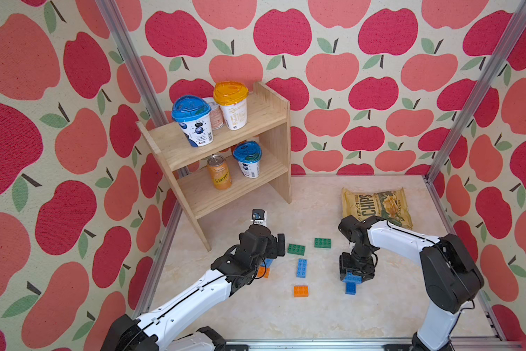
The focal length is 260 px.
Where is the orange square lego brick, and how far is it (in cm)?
(299, 291), 87.1 cm
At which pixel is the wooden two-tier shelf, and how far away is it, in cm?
(269, 128), 78.5 cm
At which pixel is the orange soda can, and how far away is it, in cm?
(218, 170), 81.8 cm
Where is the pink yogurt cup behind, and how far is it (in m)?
(218, 123), 0.760 m
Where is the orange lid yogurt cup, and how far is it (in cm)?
(235, 116), 72.2 cm
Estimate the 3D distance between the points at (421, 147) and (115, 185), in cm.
119.4
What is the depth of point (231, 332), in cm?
81.3
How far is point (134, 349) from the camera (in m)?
0.465
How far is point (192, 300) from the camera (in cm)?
49.6
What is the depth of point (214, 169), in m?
0.818
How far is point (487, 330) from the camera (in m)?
0.812
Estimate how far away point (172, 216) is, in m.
1.154
